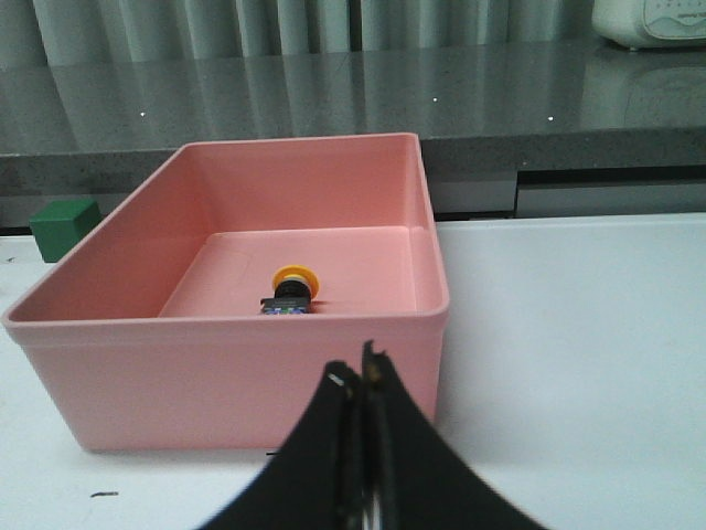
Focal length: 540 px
**I need the approach-axis distance from the fingertips to the pink plastic bin seen at (x=238, y=382).**
16.1 cm or so.

**distance left right from fingers to the pink plastic bin seen at (x=238, y=382)?**
Best guess: 6.6 cm left.

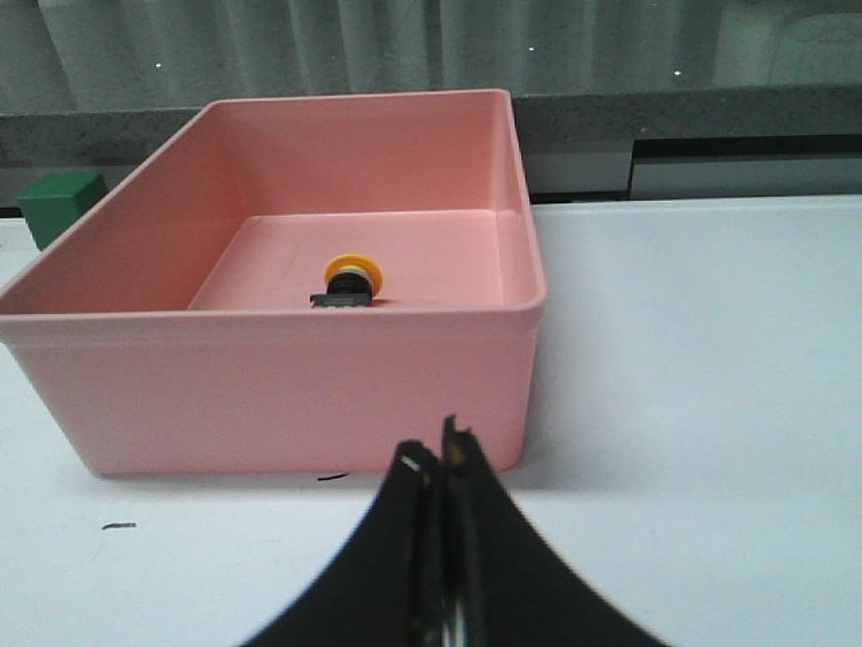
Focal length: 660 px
**I need the approach-axis distance from the fingertips to the pink bin seen at (x=270, y=364).**
16.2 cm or so.

**distance left right from fingers to the pink bin seen at (x=270, y=364)?**
Best guess: 7.2 cm left.

